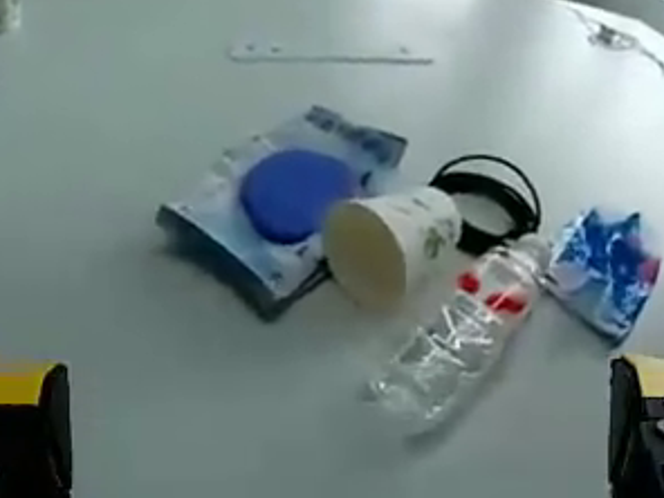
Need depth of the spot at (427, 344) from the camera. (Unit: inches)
About 9.8in from the camera.
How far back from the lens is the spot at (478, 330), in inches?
Close to 10.0in.
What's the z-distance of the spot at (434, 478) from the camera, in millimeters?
Roughly 243mm from the viewpoint.
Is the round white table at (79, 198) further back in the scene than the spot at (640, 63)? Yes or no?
No
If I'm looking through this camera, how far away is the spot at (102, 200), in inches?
That's 13.2in.
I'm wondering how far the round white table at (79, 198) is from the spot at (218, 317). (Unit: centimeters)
~15.3cm
